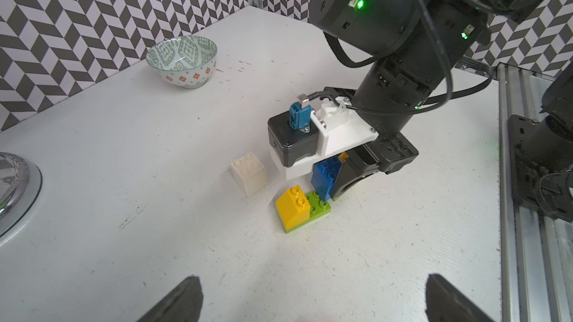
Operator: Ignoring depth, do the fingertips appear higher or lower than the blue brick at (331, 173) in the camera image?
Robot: lower
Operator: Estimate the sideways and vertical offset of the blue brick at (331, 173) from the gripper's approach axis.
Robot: right 3.7 cm, down 5.8 cm
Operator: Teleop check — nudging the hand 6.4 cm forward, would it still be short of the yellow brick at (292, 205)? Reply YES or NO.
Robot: YES
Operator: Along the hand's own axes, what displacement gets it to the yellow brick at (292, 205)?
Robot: left 0.8 cm, down 8.5 cm, forward 14.4 cm
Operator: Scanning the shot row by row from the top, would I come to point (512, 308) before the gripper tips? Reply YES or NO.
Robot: NO
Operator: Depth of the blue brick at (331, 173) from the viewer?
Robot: 26.7 cm
